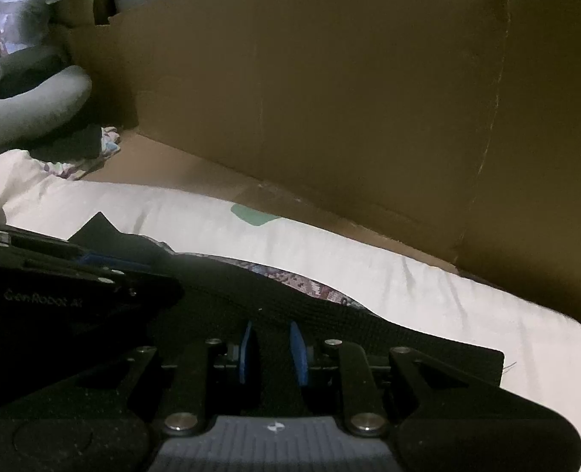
depth reading for point (413, 159) - 212 mm
point (254, 94) depth - 279 mm
spatial distance point (207, 356) to point (413, 159) - 192 mm
point (379, 111) z-depth - 207 mm
point (207, 356)-point (183, 329) closer to camera - Point (207, 356)
point (254, 248) distance from lens - 240 mm
depth reading for point (198, 223) - 264 mm
